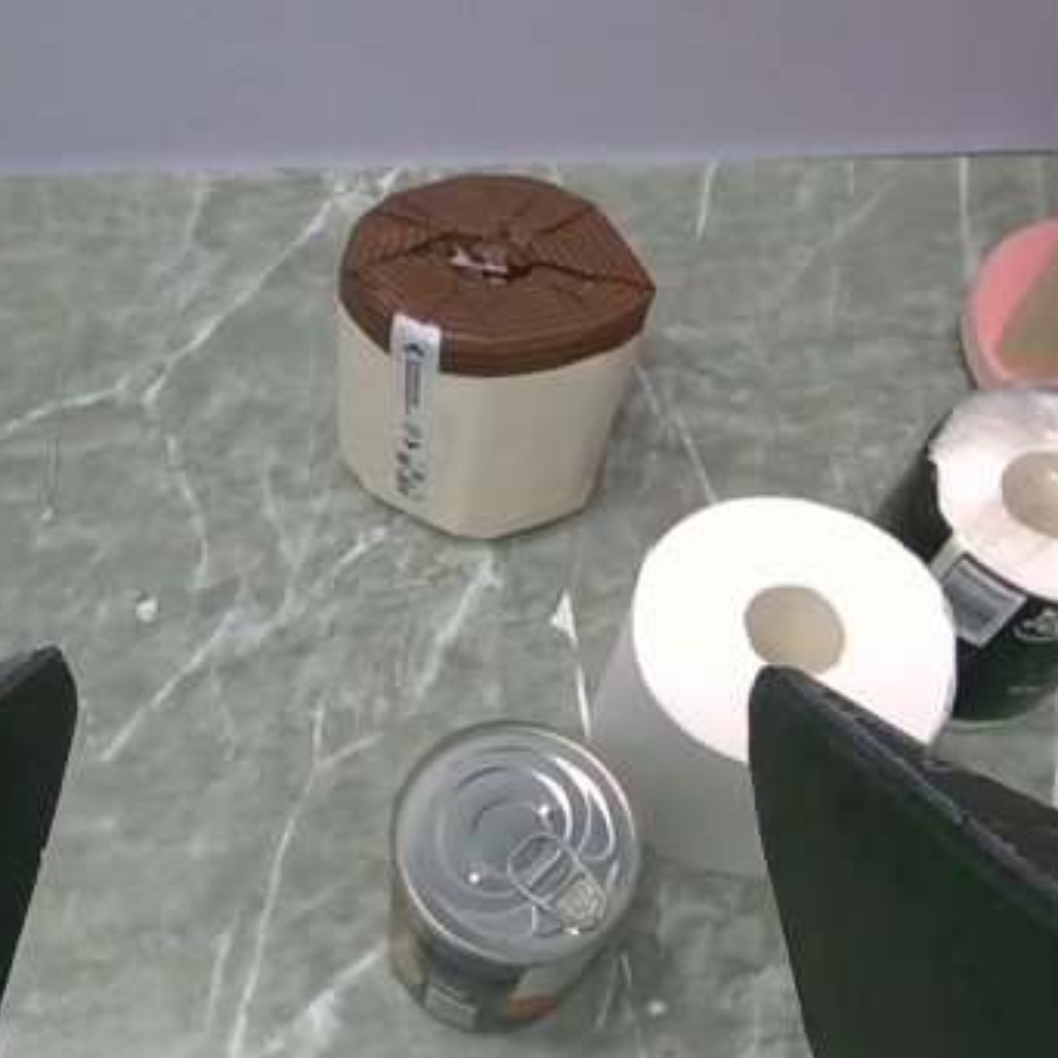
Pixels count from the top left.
**Treated as a south-up map, would the small metal can seen at (515, 855) lie to the north of the brown lid seen at (515, 267)?**
yes

**A curtain is lowered over the photo from its top edge. Which of the roll seen at (1053, 524) or the brown lid seen at (515, 267) gets covered first?**
the brown lid

**If a caption for this image read 'the roll seen at (1053, 524) is on the left, the small metal can seen at (515, 855) is on the right', would the caption contain an error?**
yes

